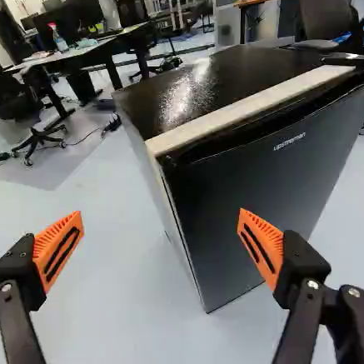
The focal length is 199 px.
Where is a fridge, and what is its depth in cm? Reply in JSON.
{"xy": [261, 193], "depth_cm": 42.3}
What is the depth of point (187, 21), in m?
4.760
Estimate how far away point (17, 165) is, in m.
2.227
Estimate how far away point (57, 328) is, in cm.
89.1
